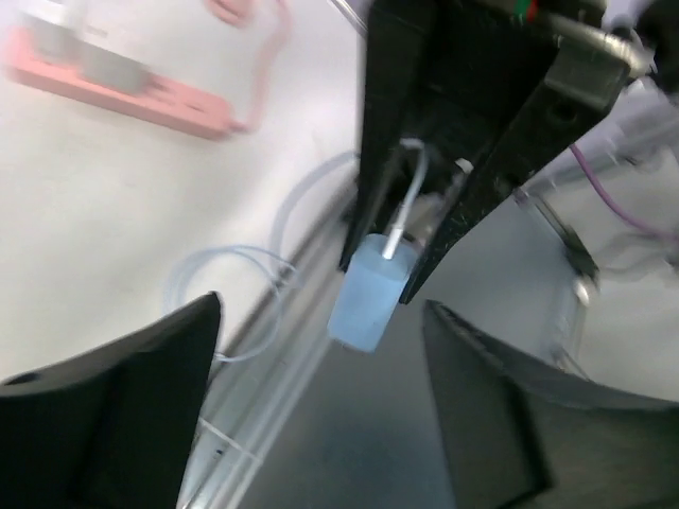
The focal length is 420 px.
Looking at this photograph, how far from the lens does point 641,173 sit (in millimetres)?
810

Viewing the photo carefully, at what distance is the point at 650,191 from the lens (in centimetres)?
83.0

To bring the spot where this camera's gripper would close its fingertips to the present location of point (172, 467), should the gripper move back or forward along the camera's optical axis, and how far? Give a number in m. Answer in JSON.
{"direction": "back", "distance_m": 0.042}

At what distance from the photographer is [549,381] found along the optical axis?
0.08 metres

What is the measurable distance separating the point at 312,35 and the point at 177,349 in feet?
2.07

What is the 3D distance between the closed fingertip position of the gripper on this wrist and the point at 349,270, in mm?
37

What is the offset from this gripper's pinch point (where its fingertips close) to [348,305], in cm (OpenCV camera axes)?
(1.1, 0.4, 3.7)

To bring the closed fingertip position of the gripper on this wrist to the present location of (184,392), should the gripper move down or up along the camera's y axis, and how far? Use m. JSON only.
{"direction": "down", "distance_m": 0.020}

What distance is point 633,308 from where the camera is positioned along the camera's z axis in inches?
42.68

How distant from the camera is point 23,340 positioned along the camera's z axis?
34.4 cm

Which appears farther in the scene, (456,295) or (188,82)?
(456,295)

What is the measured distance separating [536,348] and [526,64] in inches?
29.64

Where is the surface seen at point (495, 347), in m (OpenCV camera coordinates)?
(0.038, 0.021, 0.098)

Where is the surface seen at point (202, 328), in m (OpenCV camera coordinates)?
(-0.042, 0.022, 0.129)

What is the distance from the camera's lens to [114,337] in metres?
0.38

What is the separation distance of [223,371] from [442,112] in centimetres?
37.0

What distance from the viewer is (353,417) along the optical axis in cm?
50.5

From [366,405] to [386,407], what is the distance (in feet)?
0.11

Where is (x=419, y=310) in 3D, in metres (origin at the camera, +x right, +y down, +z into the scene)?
(0.120, 0.078, 0.614)

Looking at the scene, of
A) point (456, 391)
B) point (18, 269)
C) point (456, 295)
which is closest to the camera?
point (456, 391)

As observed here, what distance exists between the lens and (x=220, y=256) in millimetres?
460

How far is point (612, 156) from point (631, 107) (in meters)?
0.08

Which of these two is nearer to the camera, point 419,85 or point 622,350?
point 419,85

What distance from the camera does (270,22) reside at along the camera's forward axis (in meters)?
0.58

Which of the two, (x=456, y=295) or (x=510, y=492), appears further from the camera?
(x=456, y=295)

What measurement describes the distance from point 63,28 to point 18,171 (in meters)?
0.13

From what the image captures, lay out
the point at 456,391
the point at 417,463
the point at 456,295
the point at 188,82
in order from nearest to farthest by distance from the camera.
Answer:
the point at 456,391 → the point at 188,82 → the point at 417,463 → the point at 456,295
